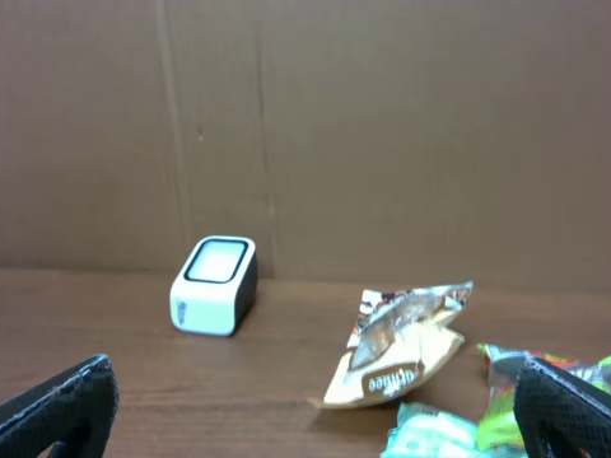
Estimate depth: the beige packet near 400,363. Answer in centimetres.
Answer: approx. 39.0cm
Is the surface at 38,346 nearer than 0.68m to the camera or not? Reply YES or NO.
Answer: YES
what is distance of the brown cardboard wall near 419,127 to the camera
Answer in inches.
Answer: approx. 22.4in
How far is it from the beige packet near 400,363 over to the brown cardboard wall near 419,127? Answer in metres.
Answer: approx. 0.330m
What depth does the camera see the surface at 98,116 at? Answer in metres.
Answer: approx. 0.649m
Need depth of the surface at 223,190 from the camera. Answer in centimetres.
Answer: approx. 65.2cm
